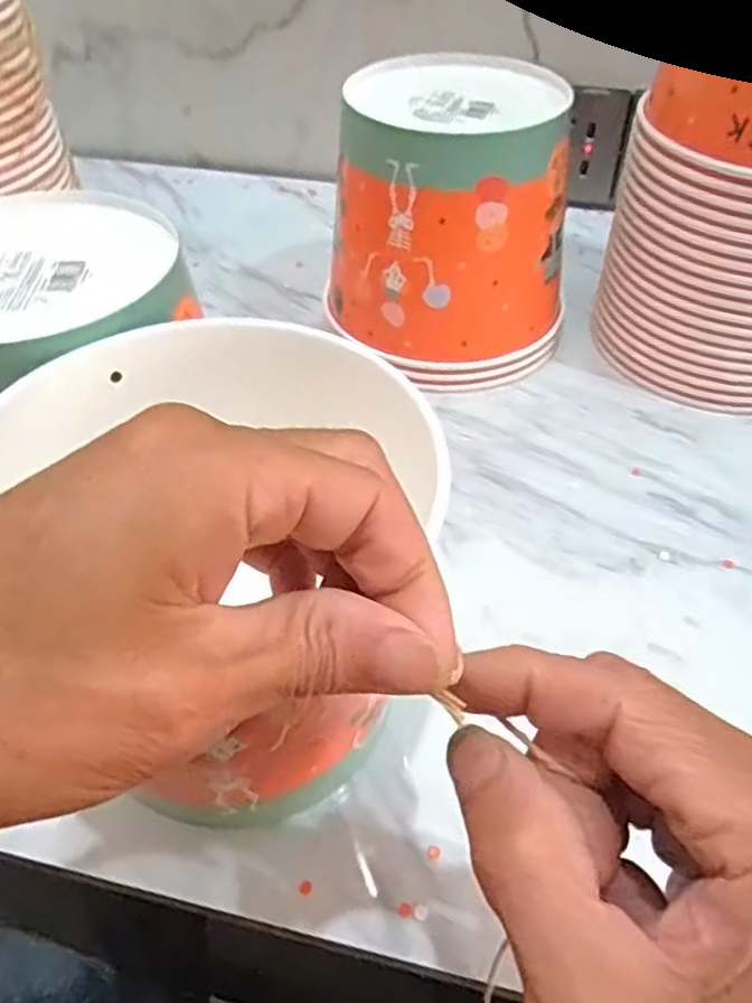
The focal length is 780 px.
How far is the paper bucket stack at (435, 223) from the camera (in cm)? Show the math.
Edges: (448, 54), (448, 390)
Physical span ≈ 21.2 cm
Span in pixels = 390 - 54 = 336 px
Distance = focal length · physical span / span in pixels = 780 · 21.2 / 336 = 49.2 cm
